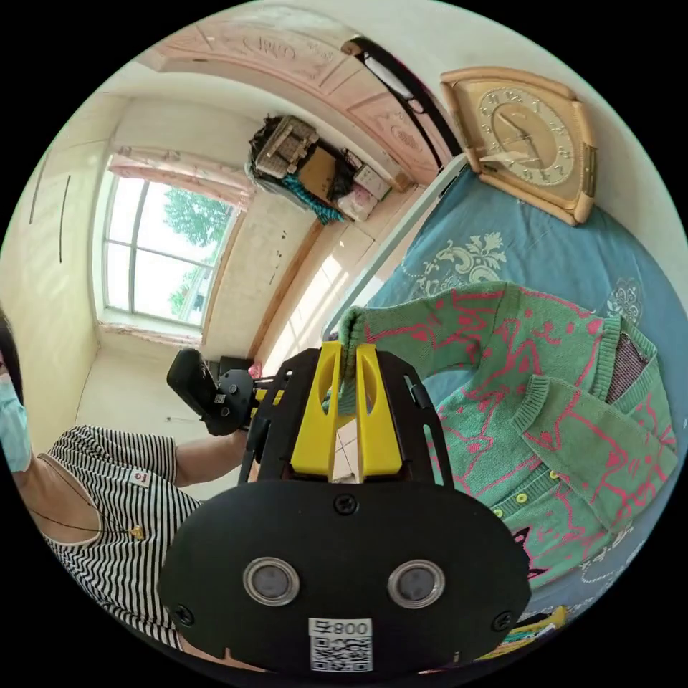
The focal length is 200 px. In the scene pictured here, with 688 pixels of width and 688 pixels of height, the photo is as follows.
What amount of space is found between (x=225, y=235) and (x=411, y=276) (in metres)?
3.422

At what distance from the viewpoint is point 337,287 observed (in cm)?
247.4

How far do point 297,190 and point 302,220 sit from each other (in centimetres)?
104.1

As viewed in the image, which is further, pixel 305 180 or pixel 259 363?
pixel 259 363

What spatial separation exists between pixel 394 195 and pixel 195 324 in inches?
172.08

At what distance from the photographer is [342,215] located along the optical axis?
225.2 cm

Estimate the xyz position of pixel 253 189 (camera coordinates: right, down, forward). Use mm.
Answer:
(-1356, -2323, 2177)

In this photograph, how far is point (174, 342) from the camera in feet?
11.149

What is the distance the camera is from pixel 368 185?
1842 mm

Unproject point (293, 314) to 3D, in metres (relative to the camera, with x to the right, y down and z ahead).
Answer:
(-0.921, -0.616, 3.362)

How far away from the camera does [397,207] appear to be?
73.36 inches

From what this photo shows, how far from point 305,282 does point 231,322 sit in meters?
1.839

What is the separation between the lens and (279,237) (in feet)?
9.645

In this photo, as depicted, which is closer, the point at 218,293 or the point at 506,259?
the point at 506,259

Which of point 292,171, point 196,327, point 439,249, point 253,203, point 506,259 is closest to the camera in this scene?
point 506,259

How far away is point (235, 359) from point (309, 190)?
393.2cm

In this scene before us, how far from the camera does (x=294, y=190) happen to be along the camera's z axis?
187.0 cm

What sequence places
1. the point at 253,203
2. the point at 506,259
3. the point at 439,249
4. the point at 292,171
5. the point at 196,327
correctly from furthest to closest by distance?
the point at 196,327, the point at 253,203, the point at 292,171, the point at 439,249, the point at 506,259

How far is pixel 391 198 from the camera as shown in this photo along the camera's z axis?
76.33 inches

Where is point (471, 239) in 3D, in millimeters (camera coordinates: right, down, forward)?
(457, -401, 583)

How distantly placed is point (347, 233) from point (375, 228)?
0.553 meters

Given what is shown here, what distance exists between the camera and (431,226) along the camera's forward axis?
71.0cm

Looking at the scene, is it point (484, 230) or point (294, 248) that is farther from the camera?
point (294, 248)
